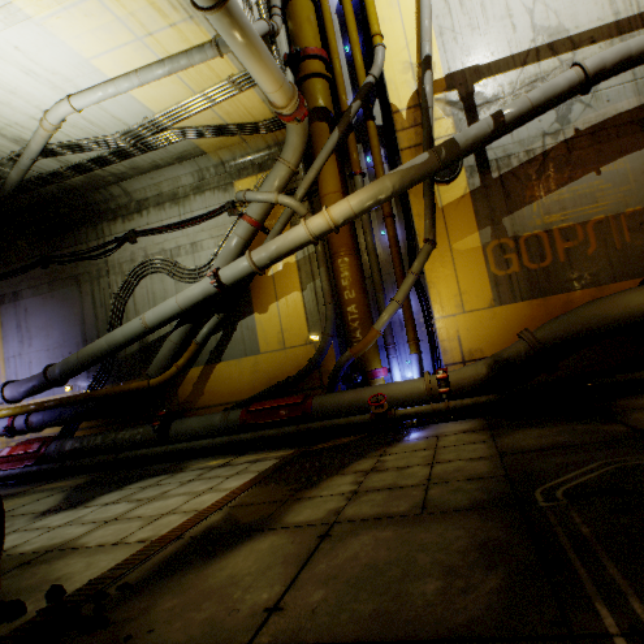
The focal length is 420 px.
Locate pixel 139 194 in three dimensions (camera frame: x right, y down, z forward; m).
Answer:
(-4.91, -3.48, 11.81)

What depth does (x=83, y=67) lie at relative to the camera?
7561 millimetres

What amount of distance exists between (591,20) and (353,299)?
789cm

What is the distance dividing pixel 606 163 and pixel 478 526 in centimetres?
863

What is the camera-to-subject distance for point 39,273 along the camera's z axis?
12784 mm

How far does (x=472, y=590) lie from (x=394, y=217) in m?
8.67

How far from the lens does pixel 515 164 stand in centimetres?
877

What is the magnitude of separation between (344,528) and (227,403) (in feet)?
25.4

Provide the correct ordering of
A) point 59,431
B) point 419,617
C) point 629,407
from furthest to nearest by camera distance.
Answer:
point 59,431
point 629,407
point 419,617

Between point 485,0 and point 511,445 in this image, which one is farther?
point 485,0

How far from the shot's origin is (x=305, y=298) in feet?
33.3

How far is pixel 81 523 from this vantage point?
5.27 meters

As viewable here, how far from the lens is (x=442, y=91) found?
30.7ft

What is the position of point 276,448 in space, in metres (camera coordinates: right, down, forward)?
(-0.83, 2.39, 8.01)

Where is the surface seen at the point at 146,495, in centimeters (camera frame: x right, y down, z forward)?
(-246, 245, 615)

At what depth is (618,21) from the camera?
8.26 meters

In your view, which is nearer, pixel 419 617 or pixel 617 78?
pixel 419 617

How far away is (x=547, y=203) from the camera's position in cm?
852

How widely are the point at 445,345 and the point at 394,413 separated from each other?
7.46 feet

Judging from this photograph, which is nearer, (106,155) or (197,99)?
(197,99)

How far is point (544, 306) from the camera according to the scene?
842cm

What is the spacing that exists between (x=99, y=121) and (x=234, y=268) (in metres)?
4.01

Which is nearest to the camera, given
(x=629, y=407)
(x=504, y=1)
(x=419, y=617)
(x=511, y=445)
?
(x=419, y=617)
